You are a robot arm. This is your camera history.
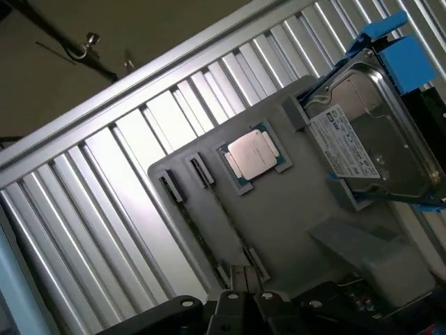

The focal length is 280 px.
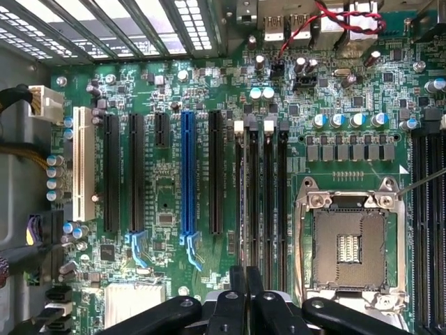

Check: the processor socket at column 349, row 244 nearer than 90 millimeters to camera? No.
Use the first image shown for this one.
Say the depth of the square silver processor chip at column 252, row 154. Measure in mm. Approx. 279 millimeters.
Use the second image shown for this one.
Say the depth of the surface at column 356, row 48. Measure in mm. Approx. 183 millimeters.
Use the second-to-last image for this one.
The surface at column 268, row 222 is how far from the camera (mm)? Approx. 292 millimeters.
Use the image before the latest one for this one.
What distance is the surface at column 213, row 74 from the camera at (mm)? Approx. 302 millimeters.
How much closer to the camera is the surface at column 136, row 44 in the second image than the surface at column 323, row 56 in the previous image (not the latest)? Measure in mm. 111 millimeters.
